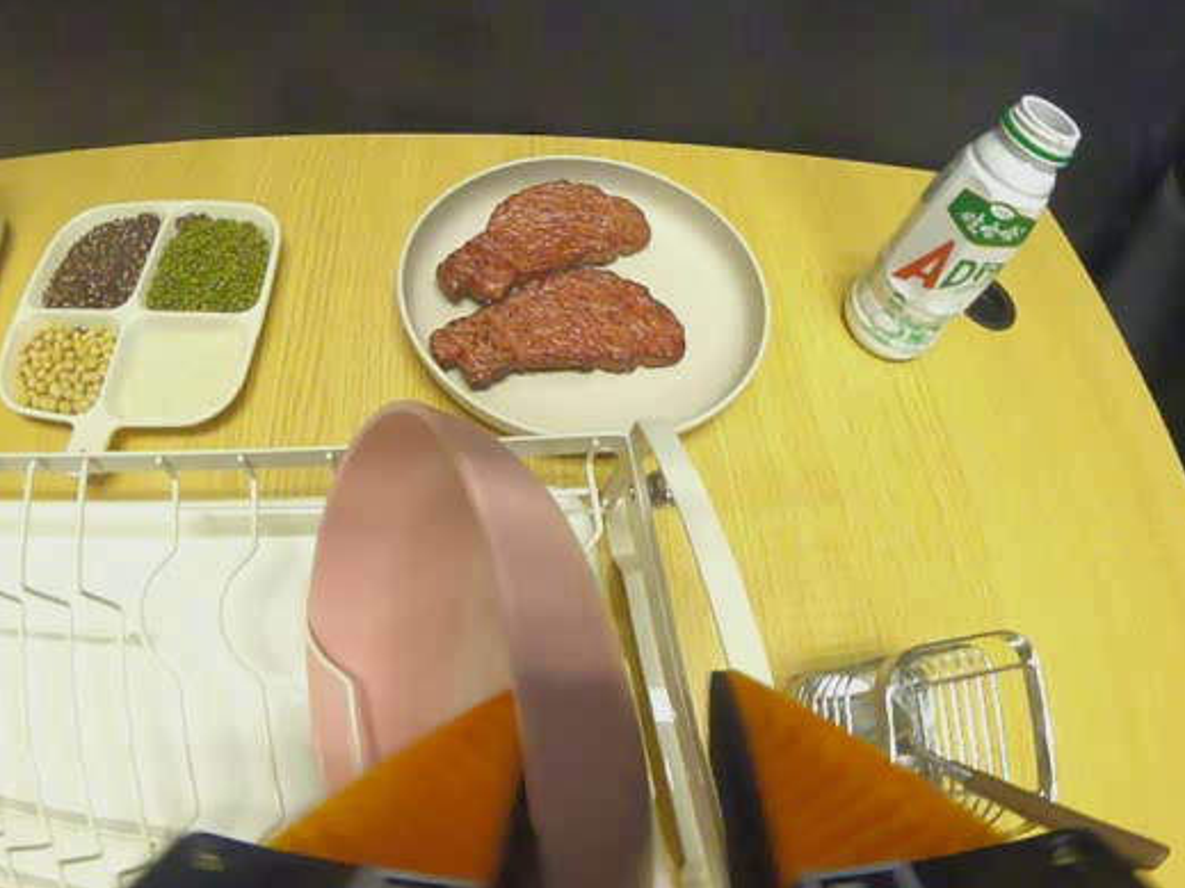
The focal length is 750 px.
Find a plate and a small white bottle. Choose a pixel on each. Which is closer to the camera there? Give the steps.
Plate: at (695, 265), depth: about 43.0 cm
Small white bottle: at (978, 208), depth: about 32.3 cm
Depths: 32.3 < 43.0
Closer: small white bottle
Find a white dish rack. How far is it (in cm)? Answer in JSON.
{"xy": [55, 642], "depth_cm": 23.7}
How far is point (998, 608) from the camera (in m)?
0.353
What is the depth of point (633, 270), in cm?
42.3
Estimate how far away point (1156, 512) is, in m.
0.414
